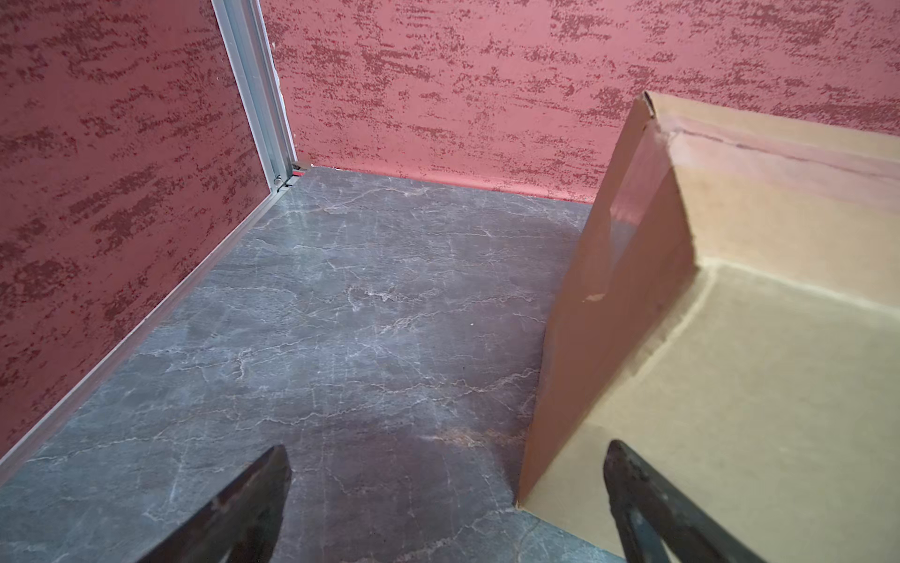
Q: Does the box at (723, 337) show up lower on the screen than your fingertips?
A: no
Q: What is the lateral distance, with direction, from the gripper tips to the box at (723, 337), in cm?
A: 6.1 centimetres to the right
